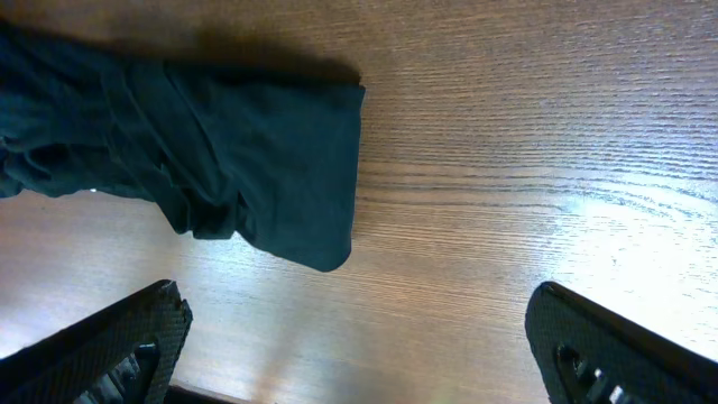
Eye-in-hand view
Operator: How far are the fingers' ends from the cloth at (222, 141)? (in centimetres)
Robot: 14.6
